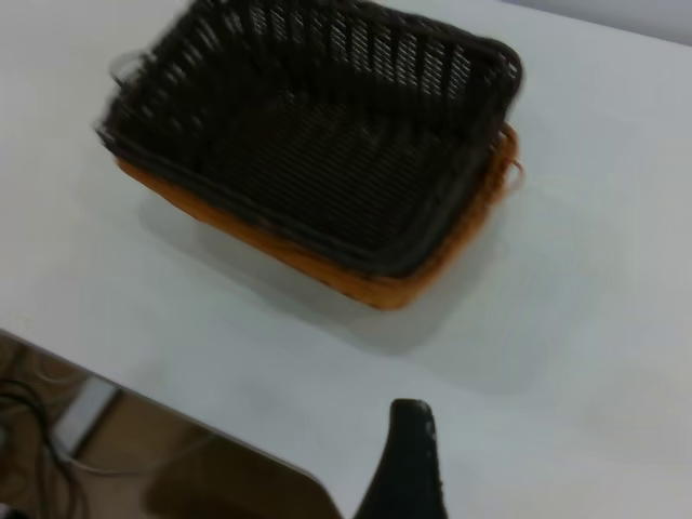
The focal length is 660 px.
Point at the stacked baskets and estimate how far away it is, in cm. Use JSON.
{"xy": [314, 151], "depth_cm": 59.3}
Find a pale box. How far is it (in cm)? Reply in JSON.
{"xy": [65, 417], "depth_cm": 123.4}
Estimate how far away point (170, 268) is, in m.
0.57
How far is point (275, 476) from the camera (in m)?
1.15
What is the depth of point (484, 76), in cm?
48.9
